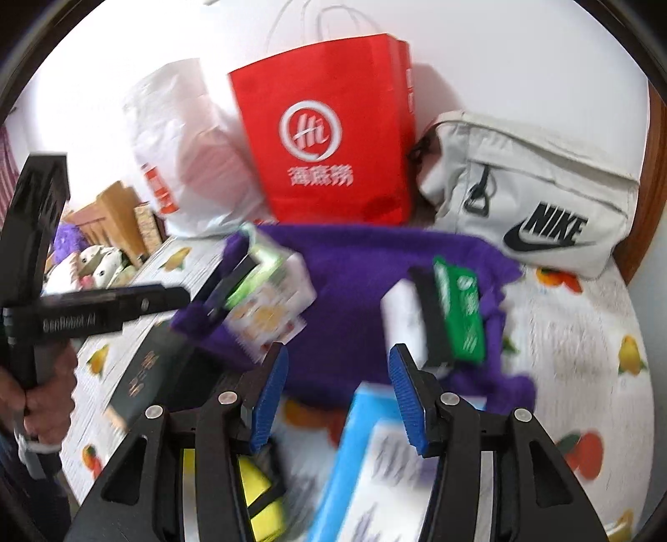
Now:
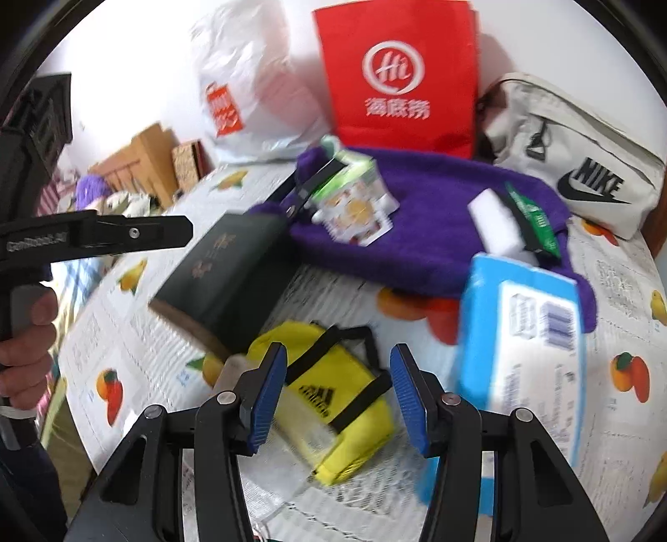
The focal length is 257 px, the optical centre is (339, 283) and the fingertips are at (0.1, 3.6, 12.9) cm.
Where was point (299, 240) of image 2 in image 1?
[212, 355]
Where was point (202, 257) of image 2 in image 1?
[135, 376]
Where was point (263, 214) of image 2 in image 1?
[179, 332]
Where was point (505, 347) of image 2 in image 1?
[360, 493]
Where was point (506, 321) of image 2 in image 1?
[369, 467]
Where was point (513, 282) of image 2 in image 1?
[389, 423]
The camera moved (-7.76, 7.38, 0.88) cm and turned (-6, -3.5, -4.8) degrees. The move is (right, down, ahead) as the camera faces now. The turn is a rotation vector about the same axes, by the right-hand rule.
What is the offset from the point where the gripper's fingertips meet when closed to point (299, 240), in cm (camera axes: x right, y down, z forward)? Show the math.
In image 1: (212, 355)
Lens distortion: too large to triangulate
Depth by eye ~ 22.3 cm
Right of the camera = (x - centre x) * depth / focal length = (299 - 339) * 22.3 / 257 = -3.5 cm
Down from the camera = (y - centre y) * depth / focal length = (240 - 283) * 22.3 / 257 = -3.7 cm
Offset = (right, down, depth) - fingertips = (-3.5, -3.7, 22.3) - (0.1, 3.6, 12.9) = (-3.6, -7.3, 9.4) cm
Between the fingers? no
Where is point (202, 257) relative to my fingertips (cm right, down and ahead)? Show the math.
In image 1: (135, 376)
Lens distortion: too large to triangulate
Depth by eye ~ 18.9 cm
Right of the camera ~ -11.2 cm
Down from the camera ~ -2.1 cm
Offset = (right, down, depth) - fingertips = (-11.2, -2.1, 18.9) - (0.1, 3.6, 12.9) = (-11.3, -5.7, 6.0) cm
Between the fingers? no
